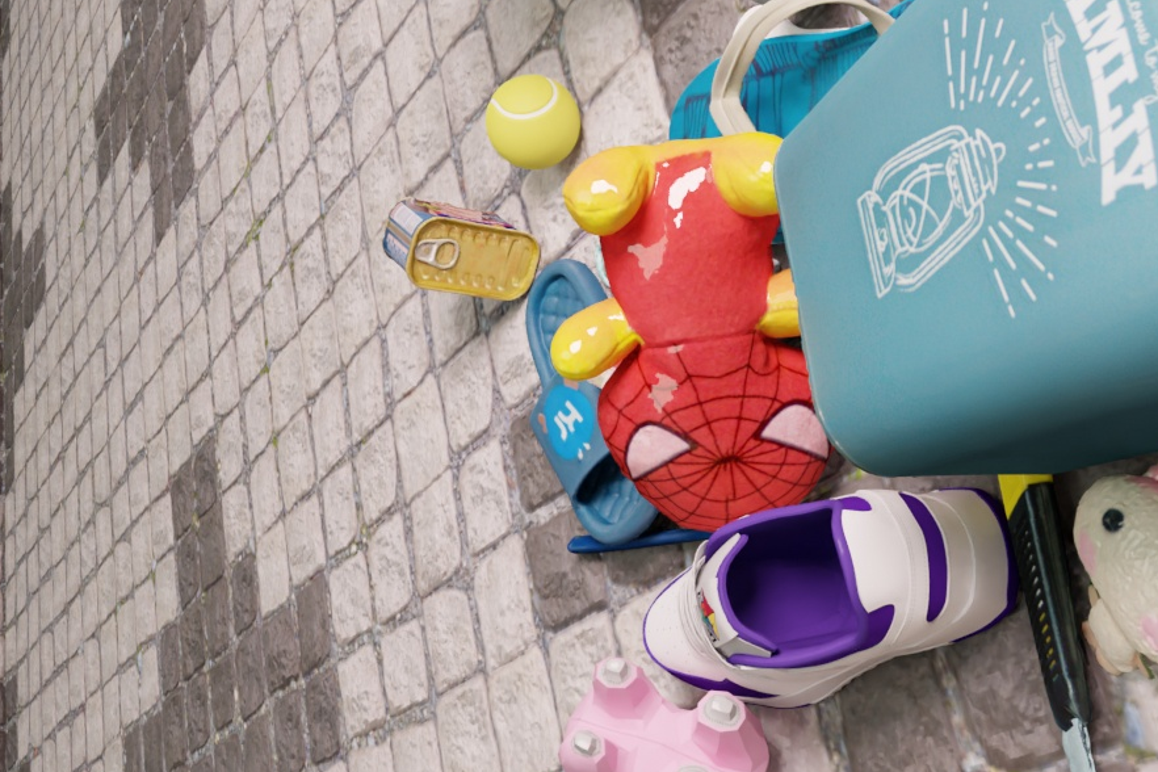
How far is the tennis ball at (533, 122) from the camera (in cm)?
83.8
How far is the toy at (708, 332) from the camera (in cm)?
61.6
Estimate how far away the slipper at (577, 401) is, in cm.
77.6
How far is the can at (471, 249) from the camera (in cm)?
87.0
